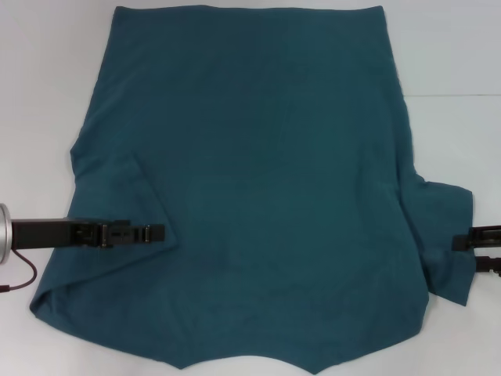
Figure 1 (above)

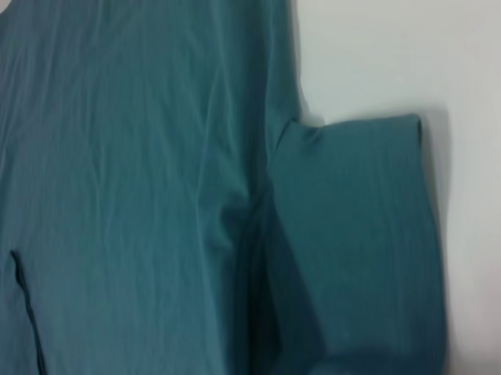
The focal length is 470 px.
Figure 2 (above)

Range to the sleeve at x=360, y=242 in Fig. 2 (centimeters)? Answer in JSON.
{"answer_cm": 22.7}

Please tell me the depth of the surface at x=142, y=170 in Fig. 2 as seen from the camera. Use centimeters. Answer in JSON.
{"answer_cm": 37.7}

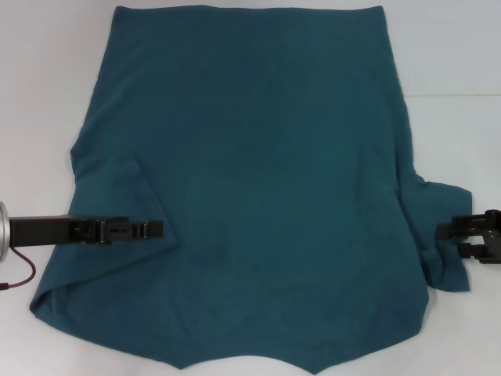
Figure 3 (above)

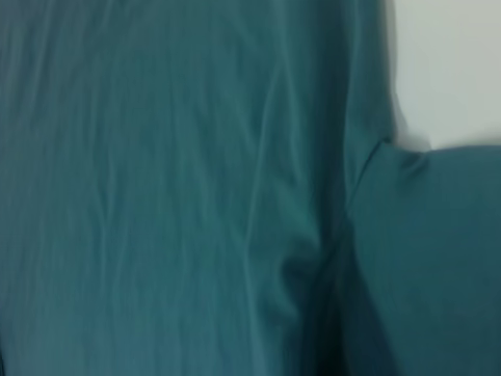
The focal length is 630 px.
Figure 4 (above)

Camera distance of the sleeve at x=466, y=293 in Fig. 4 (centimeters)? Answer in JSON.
{"answer_cm": 21.5}

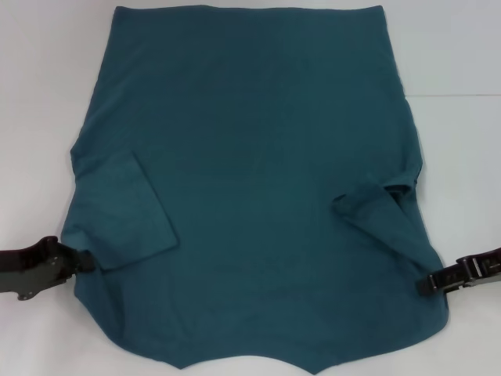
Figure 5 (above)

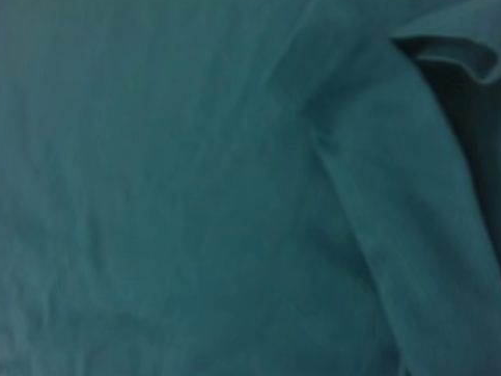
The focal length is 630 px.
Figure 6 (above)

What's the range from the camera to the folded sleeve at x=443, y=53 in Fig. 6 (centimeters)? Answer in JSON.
{"answer_cm": 19.4}

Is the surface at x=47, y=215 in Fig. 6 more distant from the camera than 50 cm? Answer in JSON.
{"answer": false}

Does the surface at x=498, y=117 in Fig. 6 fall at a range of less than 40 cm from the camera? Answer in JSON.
{"answer": true}

